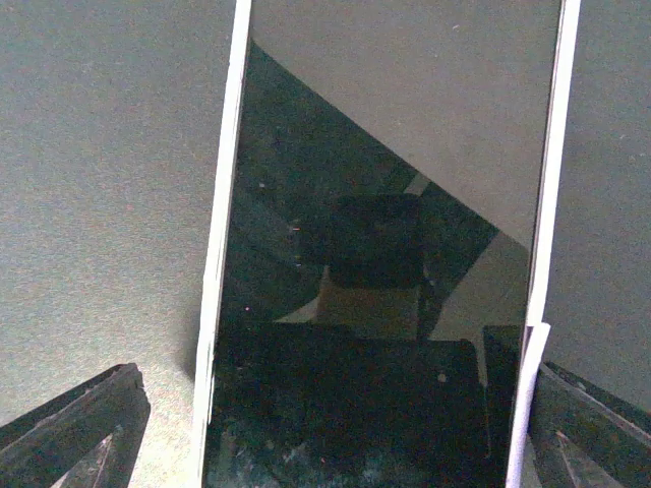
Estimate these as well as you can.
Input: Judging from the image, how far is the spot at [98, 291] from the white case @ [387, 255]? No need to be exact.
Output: 0.08 metres
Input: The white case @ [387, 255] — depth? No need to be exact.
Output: 0.10 metres
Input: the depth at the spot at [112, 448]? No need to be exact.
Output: 0.08 metres
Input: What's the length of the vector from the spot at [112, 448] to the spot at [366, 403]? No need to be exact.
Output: 0.06 metres
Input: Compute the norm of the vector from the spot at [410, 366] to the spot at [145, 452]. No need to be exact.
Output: 0.08 metres
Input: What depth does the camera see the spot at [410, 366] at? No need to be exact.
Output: 0.10 metres
